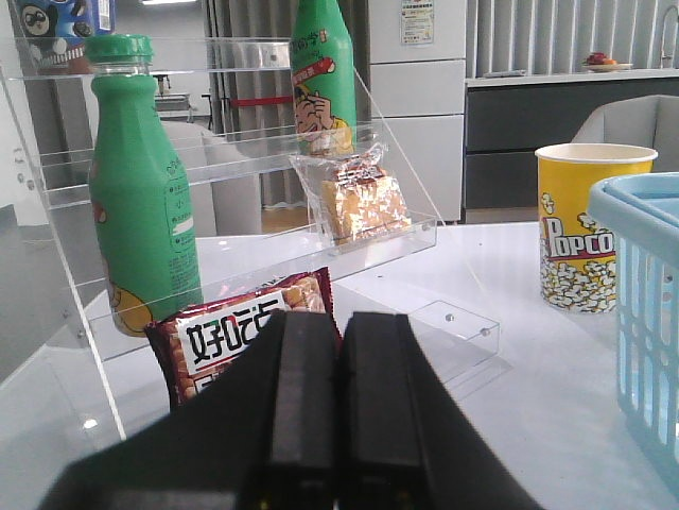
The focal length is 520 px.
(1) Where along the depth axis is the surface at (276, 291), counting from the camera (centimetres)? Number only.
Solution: 37.7
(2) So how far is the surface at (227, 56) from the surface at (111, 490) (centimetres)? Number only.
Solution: 55.1
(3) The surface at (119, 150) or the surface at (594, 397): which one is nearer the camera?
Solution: surface at (119, 150)
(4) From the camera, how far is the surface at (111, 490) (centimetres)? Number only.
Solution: 6.0
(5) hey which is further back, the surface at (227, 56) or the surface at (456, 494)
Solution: surface at (227, 56)
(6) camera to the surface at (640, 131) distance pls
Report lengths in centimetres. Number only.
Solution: 167.3
